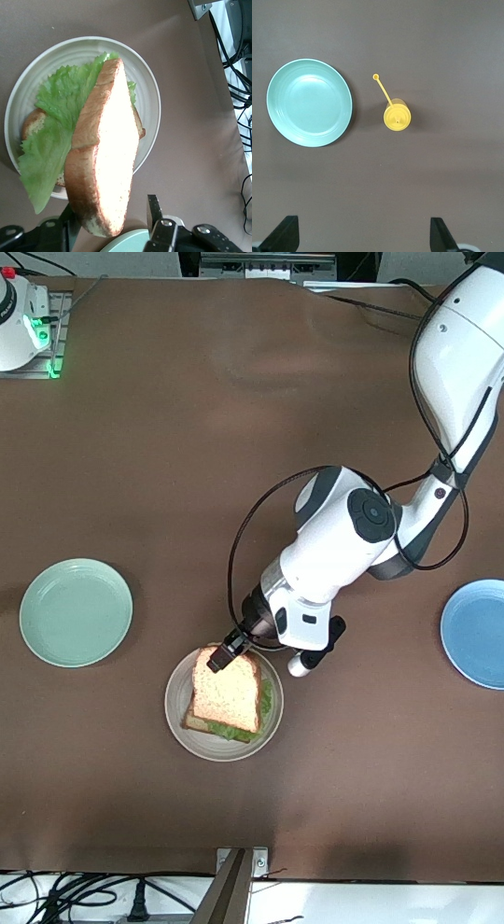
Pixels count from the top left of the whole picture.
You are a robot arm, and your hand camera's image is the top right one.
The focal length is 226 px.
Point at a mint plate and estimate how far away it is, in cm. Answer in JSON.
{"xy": [310, 102], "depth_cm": 52.9}
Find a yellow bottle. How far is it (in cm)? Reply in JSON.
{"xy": [396, 114], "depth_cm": 38.0}
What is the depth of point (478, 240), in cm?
59.8
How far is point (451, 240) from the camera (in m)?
0.12
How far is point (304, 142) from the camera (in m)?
0.54
